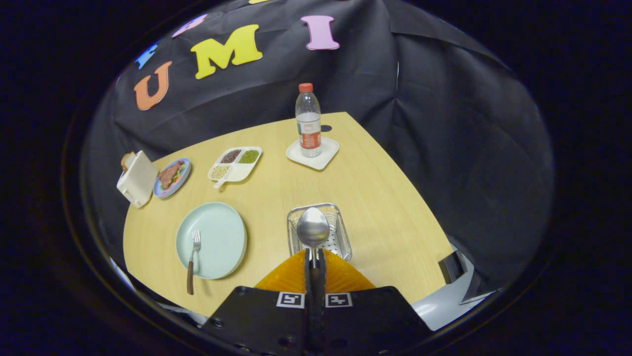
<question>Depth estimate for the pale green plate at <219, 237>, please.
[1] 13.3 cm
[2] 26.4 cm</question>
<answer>2</answer>
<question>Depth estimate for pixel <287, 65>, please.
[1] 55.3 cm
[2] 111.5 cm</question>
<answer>1</answer>
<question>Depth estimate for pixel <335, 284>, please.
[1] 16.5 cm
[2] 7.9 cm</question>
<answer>2</answer>
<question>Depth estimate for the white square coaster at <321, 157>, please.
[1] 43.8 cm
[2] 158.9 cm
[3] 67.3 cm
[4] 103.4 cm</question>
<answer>1</answer>
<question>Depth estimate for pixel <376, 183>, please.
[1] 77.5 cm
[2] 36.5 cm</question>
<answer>2</answer>
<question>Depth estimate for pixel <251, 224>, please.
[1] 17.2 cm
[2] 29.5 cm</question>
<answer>2</answer>
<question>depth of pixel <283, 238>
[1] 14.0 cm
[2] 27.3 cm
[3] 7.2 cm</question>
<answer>2</answer>
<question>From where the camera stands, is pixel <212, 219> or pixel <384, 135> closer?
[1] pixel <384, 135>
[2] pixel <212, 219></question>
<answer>2</answer>
